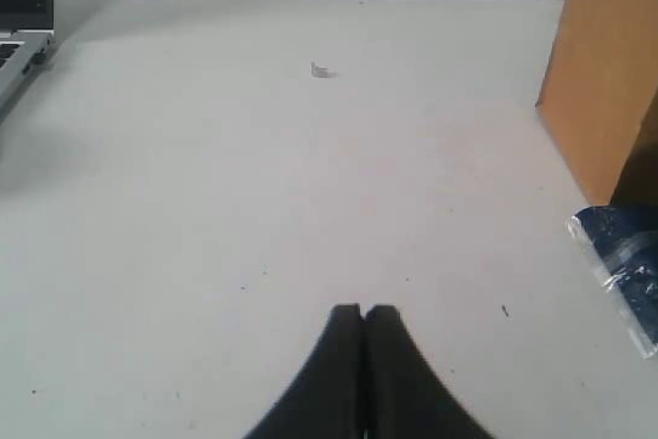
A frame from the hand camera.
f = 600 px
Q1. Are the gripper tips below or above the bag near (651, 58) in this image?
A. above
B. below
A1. B

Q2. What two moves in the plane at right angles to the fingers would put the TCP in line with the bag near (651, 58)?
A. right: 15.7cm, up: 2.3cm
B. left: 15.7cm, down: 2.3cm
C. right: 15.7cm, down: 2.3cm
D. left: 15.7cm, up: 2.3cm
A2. A

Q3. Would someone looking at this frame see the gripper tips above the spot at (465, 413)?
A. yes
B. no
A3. A

